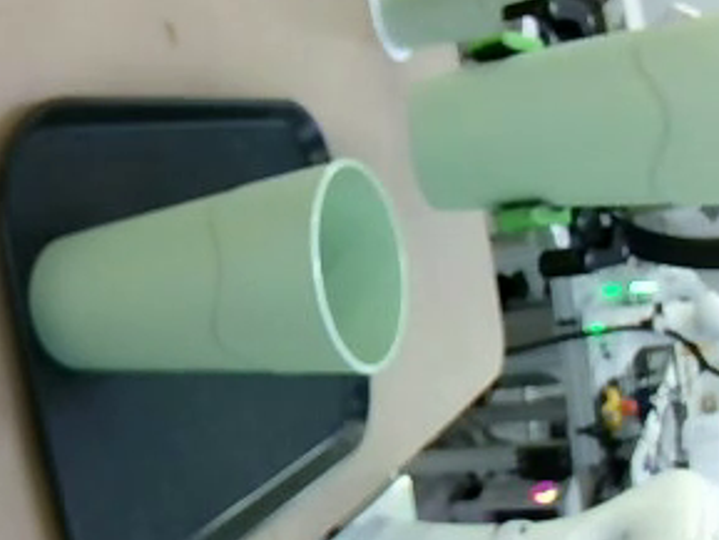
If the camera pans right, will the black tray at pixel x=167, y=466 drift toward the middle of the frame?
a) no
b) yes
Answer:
a)
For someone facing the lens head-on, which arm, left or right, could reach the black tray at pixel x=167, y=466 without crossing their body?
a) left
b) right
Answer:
b)
